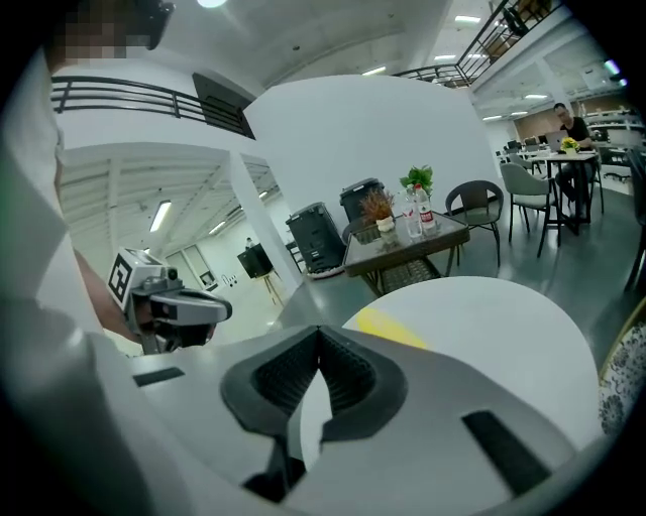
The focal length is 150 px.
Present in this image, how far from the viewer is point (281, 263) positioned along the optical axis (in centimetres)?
227.8

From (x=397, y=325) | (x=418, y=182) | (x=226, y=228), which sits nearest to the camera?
(x=397, y=325)

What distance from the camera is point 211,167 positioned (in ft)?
7.232

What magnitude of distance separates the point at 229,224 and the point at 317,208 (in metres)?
4.830

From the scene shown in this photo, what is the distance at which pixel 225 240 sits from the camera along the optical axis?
572.7cm

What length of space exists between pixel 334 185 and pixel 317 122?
3.796ft

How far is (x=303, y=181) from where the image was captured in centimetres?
254.0

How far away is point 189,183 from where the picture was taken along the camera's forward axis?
2.194 meters

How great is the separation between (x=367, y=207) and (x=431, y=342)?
83.8 centimetres

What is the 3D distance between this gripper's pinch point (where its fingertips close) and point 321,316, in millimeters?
1520

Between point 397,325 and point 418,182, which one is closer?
point 397,325

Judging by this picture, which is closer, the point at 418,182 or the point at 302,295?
the point at 418,182

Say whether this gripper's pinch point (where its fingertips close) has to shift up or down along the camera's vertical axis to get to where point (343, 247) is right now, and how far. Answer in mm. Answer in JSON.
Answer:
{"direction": "up", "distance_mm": 153}

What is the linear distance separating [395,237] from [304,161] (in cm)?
232.1

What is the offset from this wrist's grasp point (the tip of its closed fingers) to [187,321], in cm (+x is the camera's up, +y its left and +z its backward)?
(-2.5, 14.6, -2.4)

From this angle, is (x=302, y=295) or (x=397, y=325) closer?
(x=397, y=325)

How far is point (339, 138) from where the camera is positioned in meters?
2.114

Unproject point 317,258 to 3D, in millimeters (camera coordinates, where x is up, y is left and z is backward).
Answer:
(-69, 72, -2242)

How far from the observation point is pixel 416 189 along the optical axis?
2.131 ft

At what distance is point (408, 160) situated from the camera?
1.968 metres

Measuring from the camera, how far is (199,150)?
4.562 feet

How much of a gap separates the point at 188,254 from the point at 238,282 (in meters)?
2.793

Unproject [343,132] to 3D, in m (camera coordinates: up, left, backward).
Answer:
(1.955, -0.344, -2.061)

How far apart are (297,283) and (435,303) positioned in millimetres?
2219

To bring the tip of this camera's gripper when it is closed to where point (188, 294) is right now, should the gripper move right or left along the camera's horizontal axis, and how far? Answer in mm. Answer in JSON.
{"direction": "left", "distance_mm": 185}

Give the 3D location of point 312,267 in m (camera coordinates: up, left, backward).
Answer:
(-0.212, 0.152, -2.333)

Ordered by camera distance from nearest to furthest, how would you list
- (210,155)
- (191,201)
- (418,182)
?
1. (418,182)
2. (210,155)
3. (191,201)
